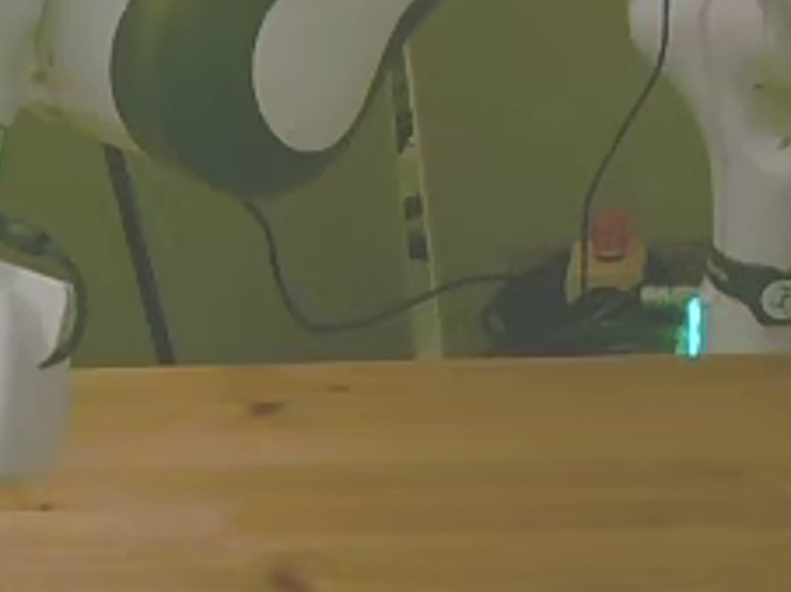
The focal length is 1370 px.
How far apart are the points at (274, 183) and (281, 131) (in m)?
0.028
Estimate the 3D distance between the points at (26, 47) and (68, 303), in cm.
11.4
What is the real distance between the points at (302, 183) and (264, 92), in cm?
5.1
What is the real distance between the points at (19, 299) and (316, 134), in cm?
12.4
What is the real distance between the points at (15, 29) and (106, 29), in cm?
3.4
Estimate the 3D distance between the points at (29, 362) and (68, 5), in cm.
14.0
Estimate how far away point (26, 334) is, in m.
0.491
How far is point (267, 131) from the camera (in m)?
0.503
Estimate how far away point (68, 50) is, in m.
0.525
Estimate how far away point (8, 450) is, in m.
0.496
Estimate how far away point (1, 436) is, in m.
0.490
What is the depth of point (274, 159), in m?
0.514
